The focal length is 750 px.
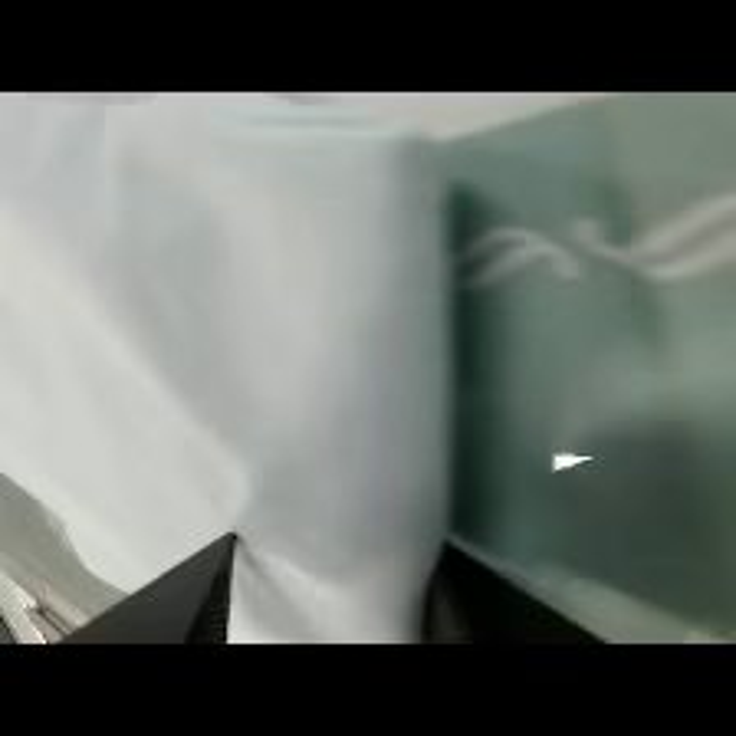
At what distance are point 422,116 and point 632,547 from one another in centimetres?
8.6

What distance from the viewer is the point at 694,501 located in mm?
124

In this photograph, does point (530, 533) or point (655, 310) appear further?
point (530, 533)

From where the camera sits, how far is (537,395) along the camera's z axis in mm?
139

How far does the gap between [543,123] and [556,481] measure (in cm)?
6.7

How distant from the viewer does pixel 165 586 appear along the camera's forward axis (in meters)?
0.154

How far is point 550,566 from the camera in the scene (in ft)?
0.524

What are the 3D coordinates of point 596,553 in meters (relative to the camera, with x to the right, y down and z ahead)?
(0.054, 0.028, 0.147)

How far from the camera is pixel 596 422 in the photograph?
0.132 meters

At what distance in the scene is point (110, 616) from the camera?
140 mm

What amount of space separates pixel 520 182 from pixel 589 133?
0.014 meters

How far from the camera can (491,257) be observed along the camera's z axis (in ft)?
0.432

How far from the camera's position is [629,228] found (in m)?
0.110

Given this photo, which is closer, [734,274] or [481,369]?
[734,274]

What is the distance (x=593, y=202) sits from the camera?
0.367ft

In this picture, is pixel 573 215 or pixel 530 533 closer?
pixel 573 215

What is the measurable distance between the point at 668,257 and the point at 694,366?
0.056ft

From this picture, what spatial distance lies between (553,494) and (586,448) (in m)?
0.016

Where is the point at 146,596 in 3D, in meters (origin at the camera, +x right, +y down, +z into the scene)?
(-0.034, 0.037, 0.150)

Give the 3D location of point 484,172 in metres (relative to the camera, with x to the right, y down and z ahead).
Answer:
(0.027, -0.039, 0.124)

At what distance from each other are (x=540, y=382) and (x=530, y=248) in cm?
2.6
